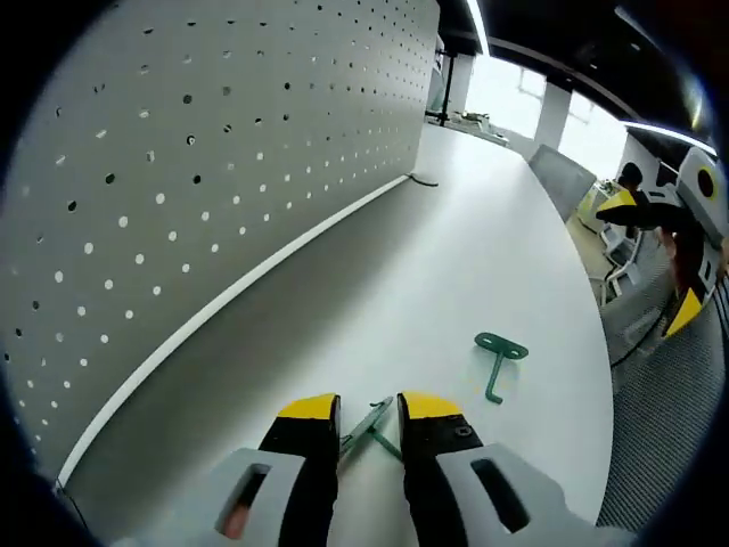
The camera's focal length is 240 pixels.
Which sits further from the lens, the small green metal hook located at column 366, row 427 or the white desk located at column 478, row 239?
Between the white desk located at column 478, row 239 and the small green metal hook located at column 366, row 427, the one lying at greater depth is the white desk.
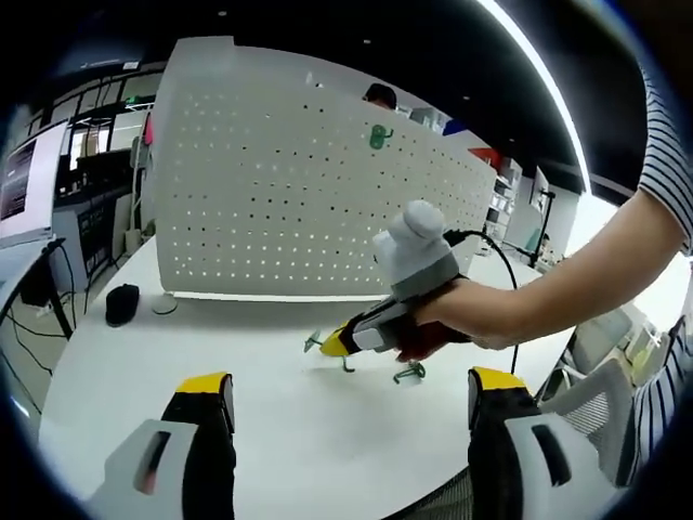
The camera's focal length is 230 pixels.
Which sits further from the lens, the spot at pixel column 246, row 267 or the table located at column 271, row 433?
Between the table located at column 271, row 433 and the spot at pixel column 246, row 267, the one lying at greater depth is the spot at pixel column 246, row 267.
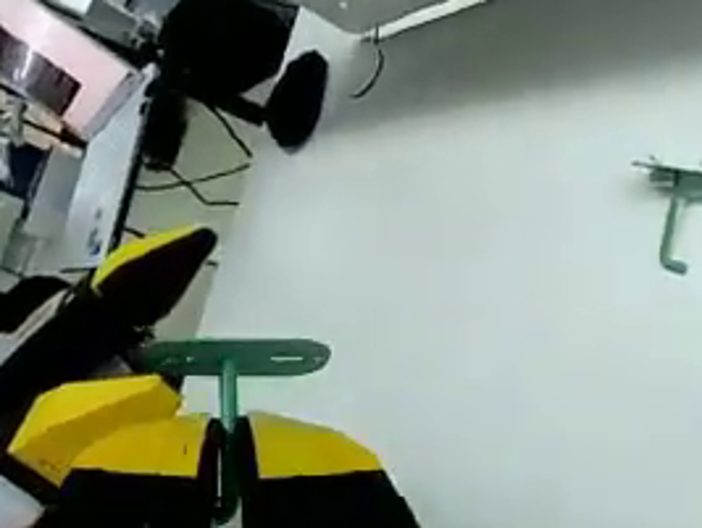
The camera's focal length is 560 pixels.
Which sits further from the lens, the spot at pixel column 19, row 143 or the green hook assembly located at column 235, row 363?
Between the green hook assembly located at column 235, row 363 and the spot at pixel column 19, row 143, the one lying at greater depth is the spot at pixel column 19, row 143.
